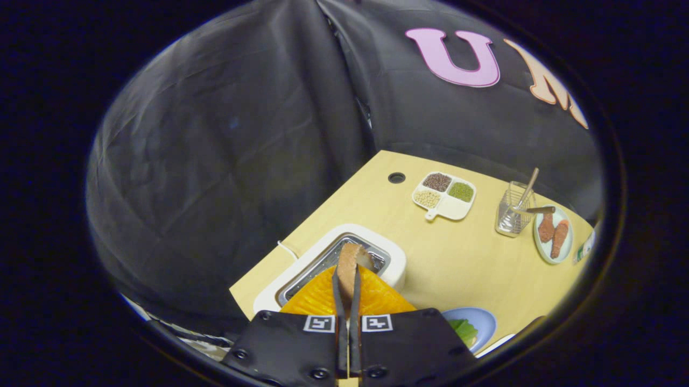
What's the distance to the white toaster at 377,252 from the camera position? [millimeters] about 194 millimeters
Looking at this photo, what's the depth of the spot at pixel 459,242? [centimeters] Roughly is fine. about 32 centimeters
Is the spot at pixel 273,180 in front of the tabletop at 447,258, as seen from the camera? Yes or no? no
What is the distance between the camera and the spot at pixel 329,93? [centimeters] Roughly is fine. about 52 centimeters
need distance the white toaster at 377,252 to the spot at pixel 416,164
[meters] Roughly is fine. about 0.45 meters
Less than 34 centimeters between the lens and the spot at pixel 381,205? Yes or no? no
